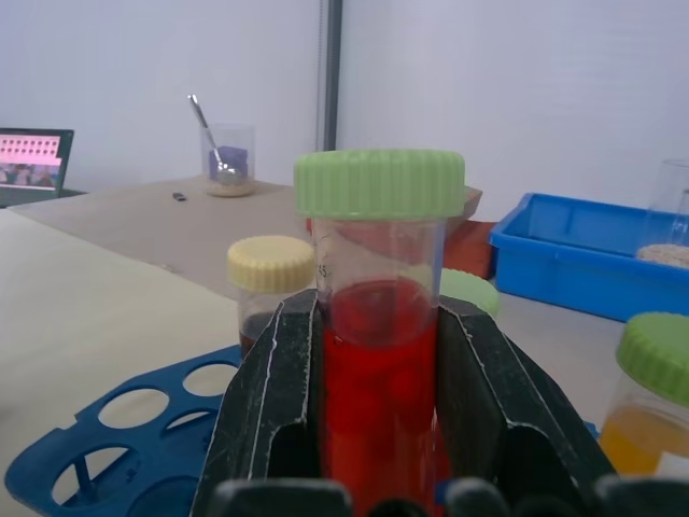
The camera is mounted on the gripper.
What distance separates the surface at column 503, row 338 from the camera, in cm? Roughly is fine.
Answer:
7
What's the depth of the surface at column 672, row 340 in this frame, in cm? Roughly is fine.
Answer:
13
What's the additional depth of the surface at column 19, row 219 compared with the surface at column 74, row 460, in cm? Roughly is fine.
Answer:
41
